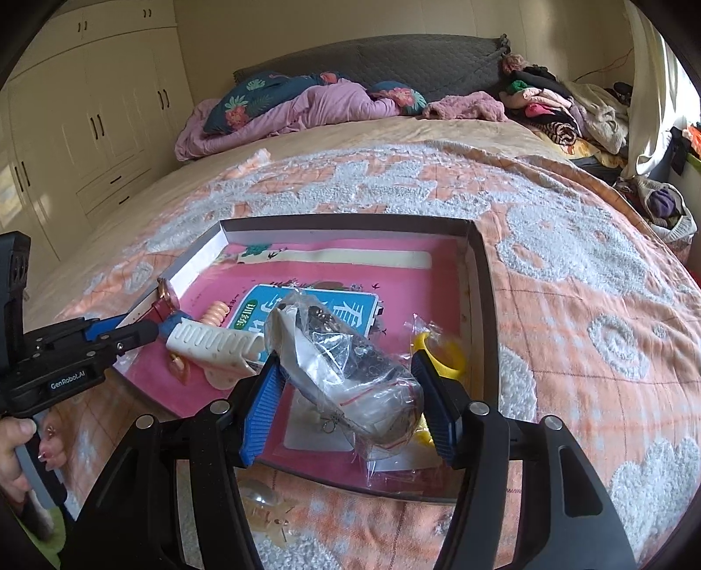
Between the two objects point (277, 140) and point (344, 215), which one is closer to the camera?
point (344, 215)

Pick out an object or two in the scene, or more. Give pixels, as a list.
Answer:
- peach coil hair tie (215, 314)

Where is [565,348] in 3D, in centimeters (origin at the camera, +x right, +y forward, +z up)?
(15.8, 14.5, -4.4)

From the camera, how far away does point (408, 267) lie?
0.244 meters

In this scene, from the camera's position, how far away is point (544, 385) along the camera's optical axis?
0.131 metres

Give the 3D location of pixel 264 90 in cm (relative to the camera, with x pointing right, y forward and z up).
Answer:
(-46.1, 113.6, 108.4)

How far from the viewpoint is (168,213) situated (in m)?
0.534

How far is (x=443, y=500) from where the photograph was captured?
0.077 metres

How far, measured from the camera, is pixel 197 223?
0.423 metres

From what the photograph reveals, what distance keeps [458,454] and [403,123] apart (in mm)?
1194

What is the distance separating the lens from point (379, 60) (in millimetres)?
1359

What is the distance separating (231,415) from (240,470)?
10.2 centimetres

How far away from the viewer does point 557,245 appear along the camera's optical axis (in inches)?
9.45

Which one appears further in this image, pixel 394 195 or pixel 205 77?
pixel 205 77

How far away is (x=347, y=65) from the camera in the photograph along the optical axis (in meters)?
1.431

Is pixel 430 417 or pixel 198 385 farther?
pixel 198 385

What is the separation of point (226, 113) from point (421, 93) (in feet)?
4.054

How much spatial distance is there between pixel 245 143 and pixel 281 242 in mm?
1316
